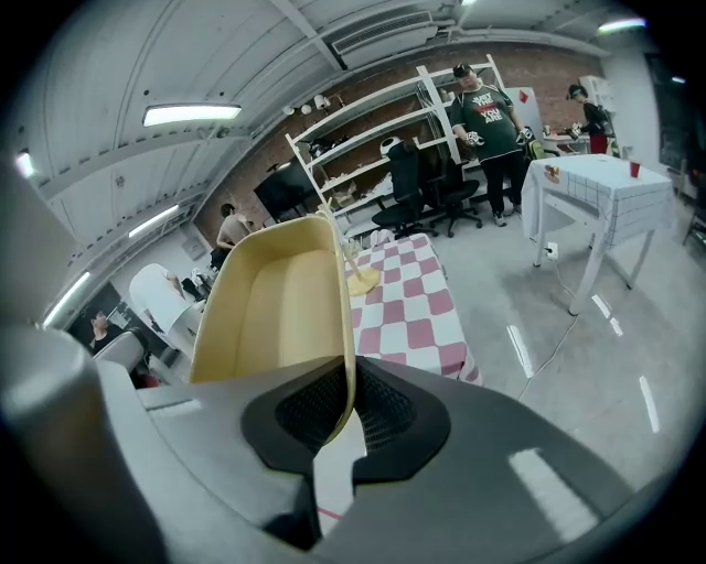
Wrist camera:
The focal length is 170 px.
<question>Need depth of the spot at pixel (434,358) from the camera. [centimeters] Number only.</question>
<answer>32.0</answer>
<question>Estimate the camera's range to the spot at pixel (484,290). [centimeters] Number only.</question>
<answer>103.7</answer>
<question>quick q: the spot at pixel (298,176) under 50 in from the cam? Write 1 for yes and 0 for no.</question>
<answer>0</answer>
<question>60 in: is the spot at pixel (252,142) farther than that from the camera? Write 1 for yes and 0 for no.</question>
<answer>1</answer>
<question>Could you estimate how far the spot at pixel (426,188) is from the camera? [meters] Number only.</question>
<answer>1.663</answer>
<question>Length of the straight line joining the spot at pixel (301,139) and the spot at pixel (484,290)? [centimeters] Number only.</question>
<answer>278.0</answer>
